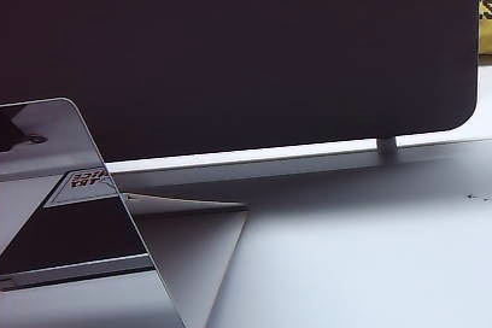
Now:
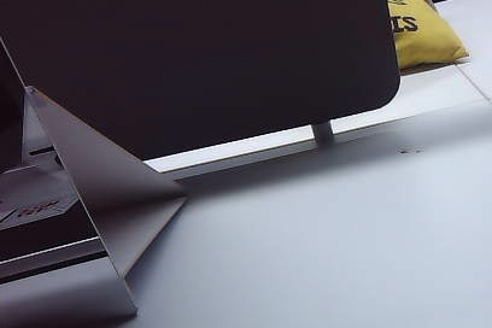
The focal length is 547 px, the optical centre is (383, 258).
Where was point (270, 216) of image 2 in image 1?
[332, 261]
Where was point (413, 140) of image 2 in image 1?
[481, 180]
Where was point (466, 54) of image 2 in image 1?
out of view
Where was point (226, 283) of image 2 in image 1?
out of view
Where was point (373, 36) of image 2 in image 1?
[457, 64]
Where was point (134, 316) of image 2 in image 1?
out of view
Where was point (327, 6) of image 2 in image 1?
[414, 30]
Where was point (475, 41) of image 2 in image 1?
out of view
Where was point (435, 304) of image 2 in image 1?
out of view
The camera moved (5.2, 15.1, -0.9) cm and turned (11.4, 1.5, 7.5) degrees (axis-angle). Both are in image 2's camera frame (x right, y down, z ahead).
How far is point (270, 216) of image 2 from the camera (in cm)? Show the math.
Same point in image 1: (332, 261)
Lens distortion: small
Corrected for the turn = (332, 261) rotated by (-11.4, -1.5, -7.5) degrees = (324, 379)
Shift in y = 379 − 216 = 163 px
Pixels from centre = 379 − 258 = 121 px
Depth = (focal length × move down − pixels from centre × move ahead) ÷ shift = (547 × 15.1 − 121 × (-0.9)) ÷ 163 = (8259.7 − (-108.9)) ÷ 163 = 8368.6 ÷ 163 = 51.3 cm
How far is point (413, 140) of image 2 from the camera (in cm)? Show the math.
Same point in image 1: (481, 180)
Lens distortion: small
Corrected for the turn = (481, 180) rotated by (-11.4, -1.5, -7.5) degrees = (462, 278)
Shift in y = 278 − 140 = 138 px
Pixels from centre = 278 − 258 = 20 px
Depth = (focal length × move down − pixels from centre × move ahead) ÷ shift = (547 × 15.1 − 20 × (-0.9)) ÷ 138 = (8259.7 − (-18)) ÷ 138 = 8277.7 ÷ 138 = 60.0 cm
